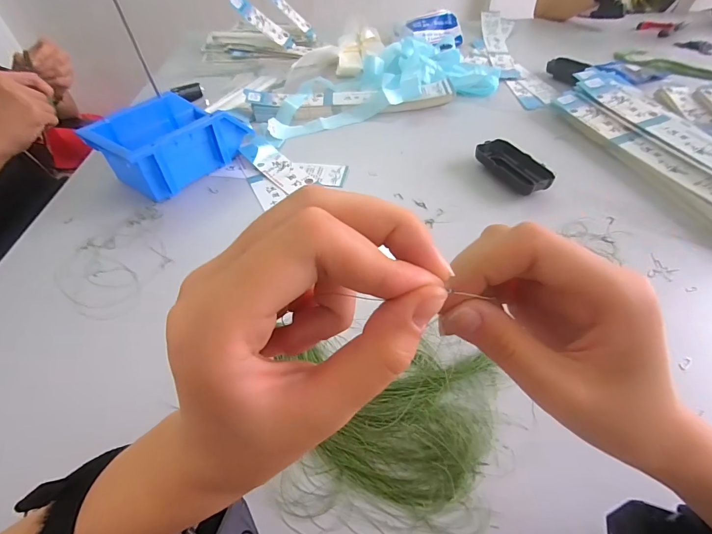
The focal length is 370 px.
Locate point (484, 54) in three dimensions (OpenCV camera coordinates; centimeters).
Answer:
(28.2, -46.7, 80.9)

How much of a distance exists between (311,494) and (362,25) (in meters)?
1.911

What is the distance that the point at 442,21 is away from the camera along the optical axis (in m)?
0.821

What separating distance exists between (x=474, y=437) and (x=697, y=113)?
62.5 cm

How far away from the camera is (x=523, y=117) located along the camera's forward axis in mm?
627

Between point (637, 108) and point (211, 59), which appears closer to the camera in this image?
point (637, 108)

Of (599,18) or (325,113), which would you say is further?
(599,18)

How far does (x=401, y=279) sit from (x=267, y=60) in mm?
868

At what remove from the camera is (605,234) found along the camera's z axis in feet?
1.391

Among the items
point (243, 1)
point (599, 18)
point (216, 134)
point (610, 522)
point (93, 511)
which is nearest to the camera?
point (93, 511)

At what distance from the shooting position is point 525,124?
61.4 cm

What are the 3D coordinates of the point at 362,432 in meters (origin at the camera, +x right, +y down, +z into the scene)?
(0.005, 0.129, 0.288)

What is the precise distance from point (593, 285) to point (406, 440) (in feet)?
0.676

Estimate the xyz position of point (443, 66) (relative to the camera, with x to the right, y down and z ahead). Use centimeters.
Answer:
(16.6, -38.0, 69.8)

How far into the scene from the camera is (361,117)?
626 millimetres

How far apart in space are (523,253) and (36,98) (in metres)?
0.720

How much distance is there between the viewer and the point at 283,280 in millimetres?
94

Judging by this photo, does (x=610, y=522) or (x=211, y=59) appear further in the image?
(x=211, y=59)

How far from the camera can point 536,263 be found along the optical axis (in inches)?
5.23

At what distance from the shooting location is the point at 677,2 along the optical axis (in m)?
0.965

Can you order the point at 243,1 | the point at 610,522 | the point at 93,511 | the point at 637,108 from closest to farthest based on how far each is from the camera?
the point at 93,511 < the point at 610,522 < the point at 637,108 < the point at 243,1

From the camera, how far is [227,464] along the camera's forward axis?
0.118 m

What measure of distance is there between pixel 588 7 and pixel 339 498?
1.162 meters
